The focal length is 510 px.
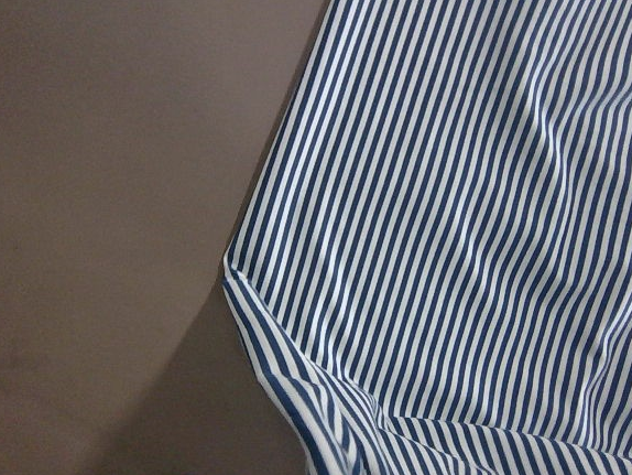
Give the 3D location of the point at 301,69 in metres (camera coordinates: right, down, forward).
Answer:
(-0.008, -0.088, 0.271)

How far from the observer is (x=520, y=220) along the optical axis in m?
0.316

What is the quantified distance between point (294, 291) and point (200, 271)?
54 millimetres

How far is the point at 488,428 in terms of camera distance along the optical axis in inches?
12.30

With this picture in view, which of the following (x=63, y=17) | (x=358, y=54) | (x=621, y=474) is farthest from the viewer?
(x=621, y=474)

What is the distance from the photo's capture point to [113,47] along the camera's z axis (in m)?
0.256

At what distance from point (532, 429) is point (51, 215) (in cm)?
30.4

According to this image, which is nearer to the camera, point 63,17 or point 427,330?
point 63,17

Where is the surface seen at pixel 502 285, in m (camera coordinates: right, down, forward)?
(0.115, 0.030, 0.317)

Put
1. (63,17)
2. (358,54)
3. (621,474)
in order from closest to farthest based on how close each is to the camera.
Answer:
(63,17) → (358,54) → (621,474)

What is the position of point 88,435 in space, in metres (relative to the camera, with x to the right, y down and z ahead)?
(-0.121, 0.105, 0.268)

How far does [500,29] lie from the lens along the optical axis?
1.010 ft

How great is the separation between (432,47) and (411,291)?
143 mm

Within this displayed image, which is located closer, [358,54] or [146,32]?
[146,32]

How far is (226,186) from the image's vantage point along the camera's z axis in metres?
0.268

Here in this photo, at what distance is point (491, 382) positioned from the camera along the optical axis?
315 mm

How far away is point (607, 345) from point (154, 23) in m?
0.325

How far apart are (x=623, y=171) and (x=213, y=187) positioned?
25.4 cm

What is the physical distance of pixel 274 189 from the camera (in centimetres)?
28.0

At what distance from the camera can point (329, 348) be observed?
0.963 ft

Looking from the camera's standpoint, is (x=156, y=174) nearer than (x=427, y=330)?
Yes

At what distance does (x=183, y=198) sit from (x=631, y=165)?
27.5cm

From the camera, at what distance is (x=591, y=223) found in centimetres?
32.3
